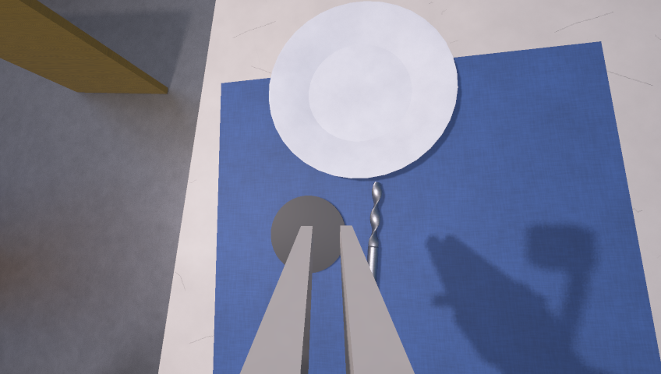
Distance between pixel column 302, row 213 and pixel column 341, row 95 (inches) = 5.9
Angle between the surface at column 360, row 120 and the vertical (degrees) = 90
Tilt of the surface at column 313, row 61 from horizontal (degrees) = 20
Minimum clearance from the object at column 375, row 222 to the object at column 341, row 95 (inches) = 0.3
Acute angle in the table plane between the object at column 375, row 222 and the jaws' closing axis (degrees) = 85
